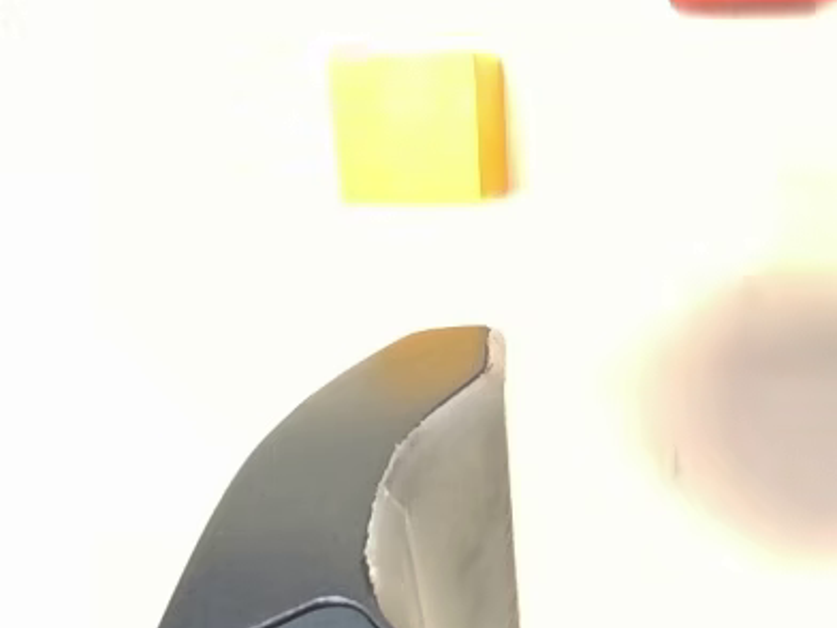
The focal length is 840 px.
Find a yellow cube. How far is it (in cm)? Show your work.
Location: (421, 133)
Edges: (417, 56), (422, 202)
Span in pixels = √((422 − 417)² + (202 − 56)²) = 146 px
Real span ≈ 3.7 cm
Depth = focal length × real span / span in pixels = 840 × 3.7 / 146 = 21.3 cm
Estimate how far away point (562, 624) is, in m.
0.317
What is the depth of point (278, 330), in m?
0.293
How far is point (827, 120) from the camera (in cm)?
23.6
